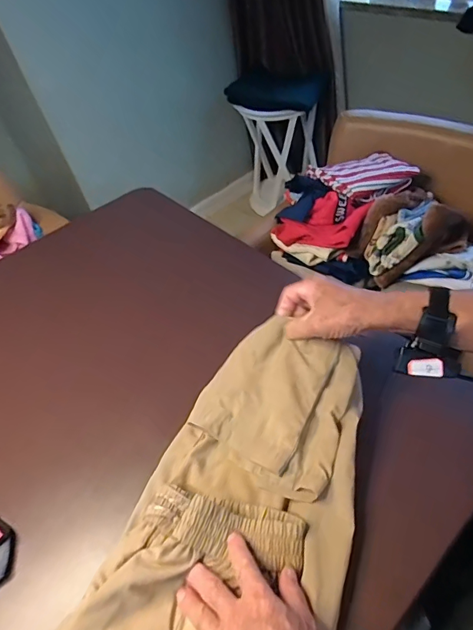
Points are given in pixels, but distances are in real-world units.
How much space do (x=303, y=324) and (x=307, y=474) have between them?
182mm

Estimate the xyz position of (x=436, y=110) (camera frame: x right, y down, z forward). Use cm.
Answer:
(91.8, -93.0, 185.9)

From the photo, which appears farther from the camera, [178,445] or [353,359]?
[178,445]

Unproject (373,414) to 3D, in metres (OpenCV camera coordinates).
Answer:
(0.229, 0.161, 0.702)

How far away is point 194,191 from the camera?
225.3 cm

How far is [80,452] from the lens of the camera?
67.8cm

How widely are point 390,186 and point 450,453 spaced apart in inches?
25.07

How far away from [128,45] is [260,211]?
95.9 cm

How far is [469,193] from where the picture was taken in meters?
1.036

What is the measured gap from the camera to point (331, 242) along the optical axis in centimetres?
100.7

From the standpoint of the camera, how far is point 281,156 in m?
2.021

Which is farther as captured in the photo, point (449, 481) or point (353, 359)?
point (449, 481)

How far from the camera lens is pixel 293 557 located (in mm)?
482

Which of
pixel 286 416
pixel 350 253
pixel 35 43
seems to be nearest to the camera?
pixel 286 416

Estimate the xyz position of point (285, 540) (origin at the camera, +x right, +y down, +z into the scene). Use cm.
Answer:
(5.7, 24.0, 48.1)

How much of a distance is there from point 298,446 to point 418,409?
0.256 m

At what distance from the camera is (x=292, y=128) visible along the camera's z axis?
190.9cm

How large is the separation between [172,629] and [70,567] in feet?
0.524

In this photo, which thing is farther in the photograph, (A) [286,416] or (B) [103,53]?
(B) [103,53]

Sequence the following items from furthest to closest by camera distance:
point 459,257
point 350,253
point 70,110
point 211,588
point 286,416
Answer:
point 70,110
point 350,253
point 459,257
point 286,416
point 211,588

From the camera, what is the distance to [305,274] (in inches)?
43.19

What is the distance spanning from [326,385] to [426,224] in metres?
0.586

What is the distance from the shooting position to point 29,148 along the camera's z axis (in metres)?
2.154
